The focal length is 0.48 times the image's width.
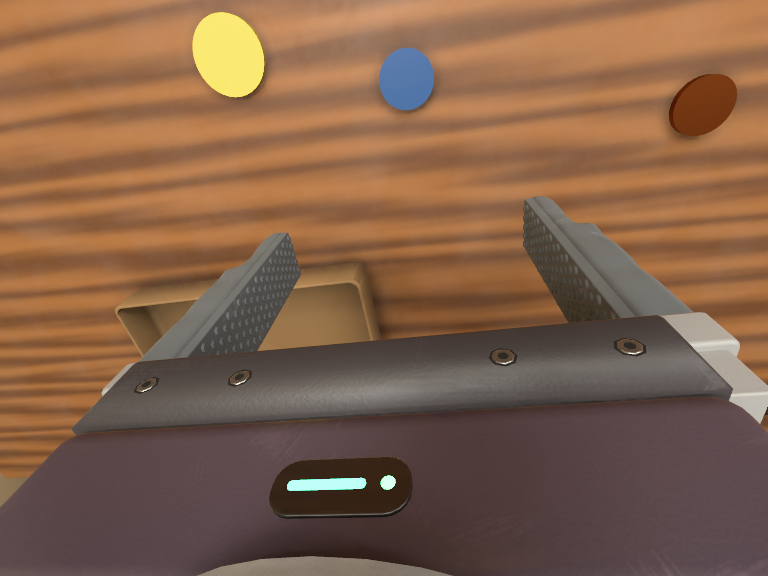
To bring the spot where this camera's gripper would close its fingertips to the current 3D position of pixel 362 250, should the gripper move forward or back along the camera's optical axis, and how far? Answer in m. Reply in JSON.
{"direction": "forward", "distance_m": 0.136}

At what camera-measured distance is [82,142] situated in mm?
293

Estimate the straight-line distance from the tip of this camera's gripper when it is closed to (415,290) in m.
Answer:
0.155

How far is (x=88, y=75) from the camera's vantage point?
10.59 inches

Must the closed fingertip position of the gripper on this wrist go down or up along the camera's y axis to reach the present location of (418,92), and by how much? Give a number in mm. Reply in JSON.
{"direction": "up", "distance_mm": 106}

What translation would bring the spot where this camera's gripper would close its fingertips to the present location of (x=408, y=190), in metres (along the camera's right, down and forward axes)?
(0.009, -0.051, 0.108)

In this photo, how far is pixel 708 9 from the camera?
0.224 metres

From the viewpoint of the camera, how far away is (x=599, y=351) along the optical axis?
0.212 ft

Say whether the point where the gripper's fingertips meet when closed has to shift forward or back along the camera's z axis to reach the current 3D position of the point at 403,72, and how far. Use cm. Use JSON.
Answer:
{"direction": "forward", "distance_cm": 6.4}

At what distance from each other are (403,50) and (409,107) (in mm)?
33

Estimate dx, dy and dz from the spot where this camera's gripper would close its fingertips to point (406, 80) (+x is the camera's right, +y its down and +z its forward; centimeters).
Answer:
(0.5, -11.3, 6.6)

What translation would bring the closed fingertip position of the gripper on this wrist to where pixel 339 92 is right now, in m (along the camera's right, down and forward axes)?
(-0.040, -0.111, 0.078)

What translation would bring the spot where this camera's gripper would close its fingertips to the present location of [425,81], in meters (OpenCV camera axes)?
(0.017, -0.112, 0.066)

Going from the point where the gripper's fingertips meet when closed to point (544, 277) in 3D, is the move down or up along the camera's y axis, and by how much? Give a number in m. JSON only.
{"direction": "down", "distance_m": 0.019}

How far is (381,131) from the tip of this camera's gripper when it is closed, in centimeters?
12.5

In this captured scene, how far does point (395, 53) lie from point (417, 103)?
32 millimetres

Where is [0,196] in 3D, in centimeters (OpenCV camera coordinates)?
(-32.4, -7.7, 32.2)

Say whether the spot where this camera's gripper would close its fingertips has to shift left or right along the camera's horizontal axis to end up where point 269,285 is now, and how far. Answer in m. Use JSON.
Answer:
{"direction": "left", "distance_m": 0.058}

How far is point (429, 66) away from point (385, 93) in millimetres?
32

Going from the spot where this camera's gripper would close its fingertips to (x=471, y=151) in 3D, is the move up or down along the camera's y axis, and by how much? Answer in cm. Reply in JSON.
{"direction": "up", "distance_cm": 7.5}
